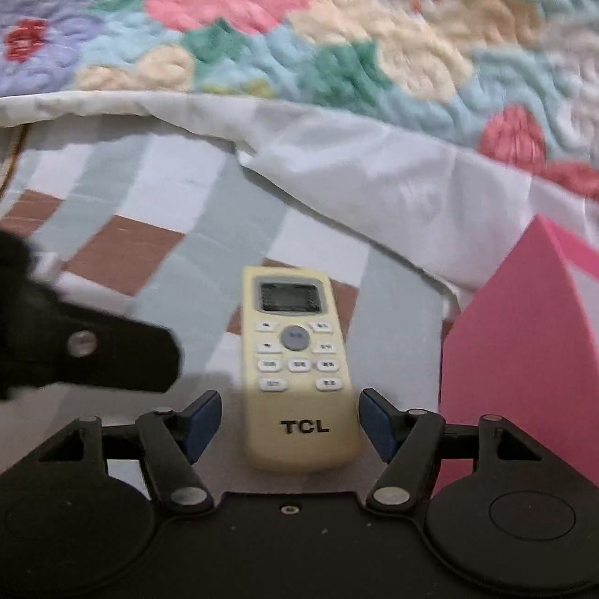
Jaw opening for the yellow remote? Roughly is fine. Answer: 2 in
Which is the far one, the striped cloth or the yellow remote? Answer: the striped cloth
